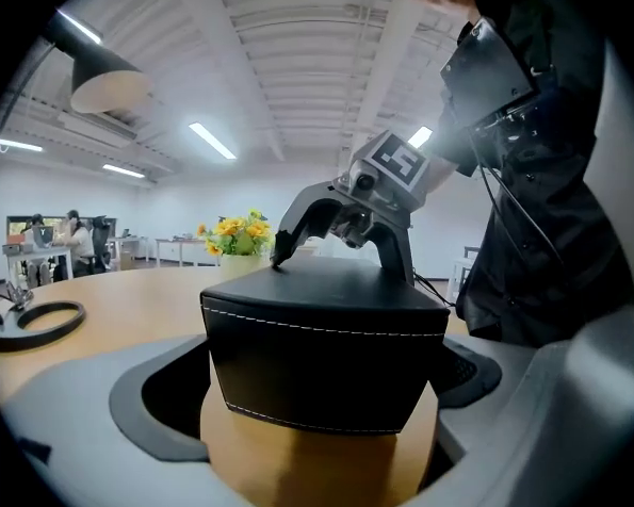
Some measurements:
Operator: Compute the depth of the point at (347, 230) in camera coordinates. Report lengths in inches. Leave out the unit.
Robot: 8.6
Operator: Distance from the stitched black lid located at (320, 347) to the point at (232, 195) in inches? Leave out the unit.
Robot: 166.6
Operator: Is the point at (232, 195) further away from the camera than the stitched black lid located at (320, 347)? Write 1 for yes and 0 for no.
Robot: 1
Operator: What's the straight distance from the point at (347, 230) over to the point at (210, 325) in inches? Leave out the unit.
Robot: 7.4
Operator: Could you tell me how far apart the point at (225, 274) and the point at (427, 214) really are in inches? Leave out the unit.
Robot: 168.0
